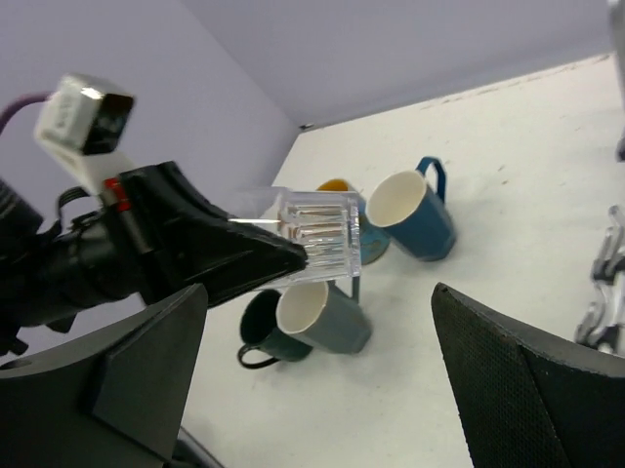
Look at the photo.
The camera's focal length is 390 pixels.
[request] Along the viewing direction, how far away is the spot at (112, 385)?
A: 0.08 m B: 0.17 m
[reply] A
[request] Depth reading at the spot at (256, 448)?
A: 0.94 m B: 2.87 m C: 0.54 m D: 1.65 m
[reply] C
[request] distance camera the spot at (444, 265)
A: 0.50 m B: 0.30 m
[reply] A
[request] which is deeper the spot at (276, 110) or the spot at (179, 197)
A: the spot at (276, 110) B: the spot at (179, 197)
[reply] A
[request] What distance is the spot at (232, 416) from the camera at?
A: 0.37 m B: 0.61 m C: 1.00 m
[reply] B
[request] How far from the spot at (312, 277) is the spot at (232, 416)?
A: 1.58 m B: 0.44 m C: 0.24 m D: 0.84 m
[reply] B
[request] how far away is the spot at (276, 110) from the spot at (256, 448)
A: 2.62 m B: 0.77 m C: 0.42 m D: 1.42 m
[reply] B
